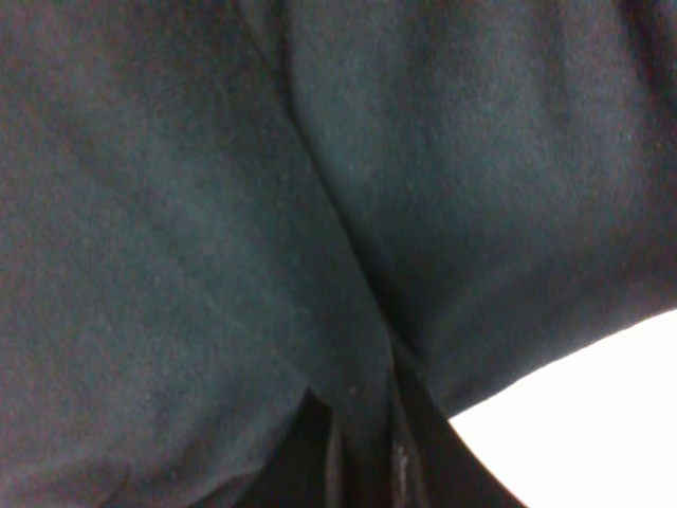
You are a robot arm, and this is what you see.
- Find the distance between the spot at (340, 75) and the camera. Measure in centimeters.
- About 11.5 centimeters
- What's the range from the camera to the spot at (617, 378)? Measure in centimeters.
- About 15.4 centimeters
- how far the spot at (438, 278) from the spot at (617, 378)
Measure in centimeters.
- About 5.5 centimeters
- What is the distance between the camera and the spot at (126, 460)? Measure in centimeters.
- About 14.3 centimeters
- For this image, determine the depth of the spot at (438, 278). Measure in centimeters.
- About 13.4 centimeters
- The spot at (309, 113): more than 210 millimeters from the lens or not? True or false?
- False
